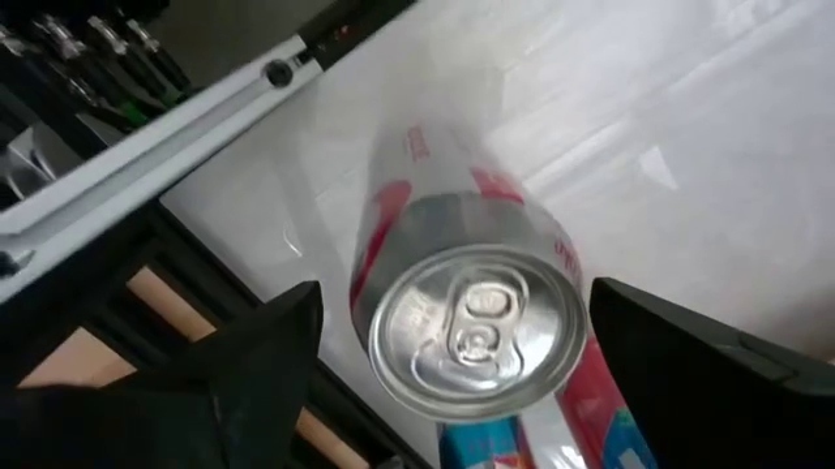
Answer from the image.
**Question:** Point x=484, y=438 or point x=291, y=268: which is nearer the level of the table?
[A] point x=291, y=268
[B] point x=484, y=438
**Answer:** [A] point x=291, y=268

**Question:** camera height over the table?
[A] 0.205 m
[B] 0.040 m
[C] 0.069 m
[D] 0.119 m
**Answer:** [A] 0.205 m

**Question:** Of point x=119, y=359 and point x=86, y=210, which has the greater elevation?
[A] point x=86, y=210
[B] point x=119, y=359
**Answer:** [A] point x=86, y=210

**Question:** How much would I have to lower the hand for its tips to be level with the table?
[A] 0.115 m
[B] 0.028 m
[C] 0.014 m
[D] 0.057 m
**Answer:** [A] 0.115 m

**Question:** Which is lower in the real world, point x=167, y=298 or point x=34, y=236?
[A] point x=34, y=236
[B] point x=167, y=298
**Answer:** [B] point x=167, y=298

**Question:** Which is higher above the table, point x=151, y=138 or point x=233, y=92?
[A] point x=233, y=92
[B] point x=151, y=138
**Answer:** [B] point x=151, y=138

